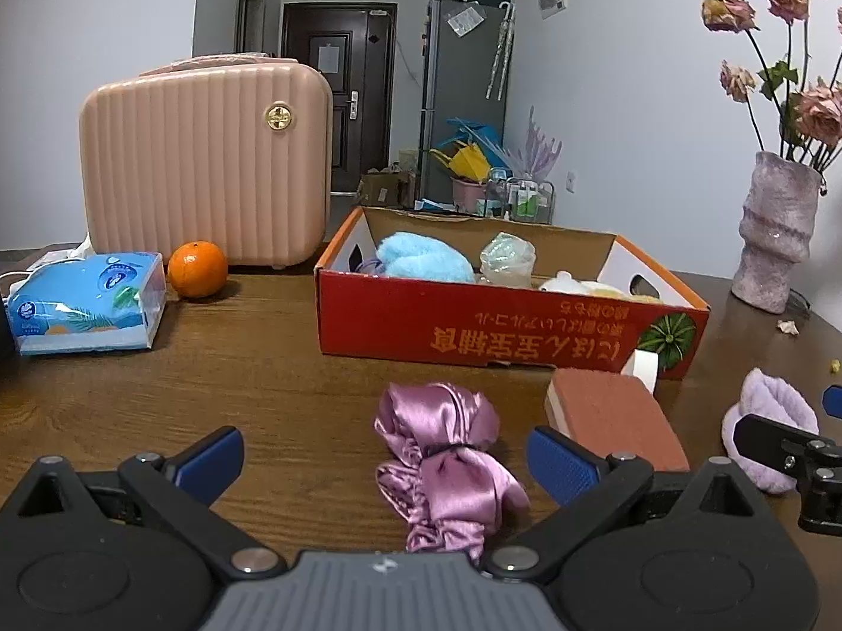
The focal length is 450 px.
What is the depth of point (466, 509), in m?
0.172
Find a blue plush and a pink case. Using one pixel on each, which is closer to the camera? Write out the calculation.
Blue plush: pixel (413, 256), depth ≈ 35.7 cm
Pink case: pixel (185, 157), depth ≈ 42.3 cm
Depths: 35.7 < 42.3
Closer: blue plush
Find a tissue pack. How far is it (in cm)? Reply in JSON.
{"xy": [99, 302], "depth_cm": 30.4}
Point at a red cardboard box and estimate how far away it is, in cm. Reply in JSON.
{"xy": [367, 316], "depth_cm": 32.6}
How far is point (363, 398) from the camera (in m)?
0.300
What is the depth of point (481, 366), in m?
0.341
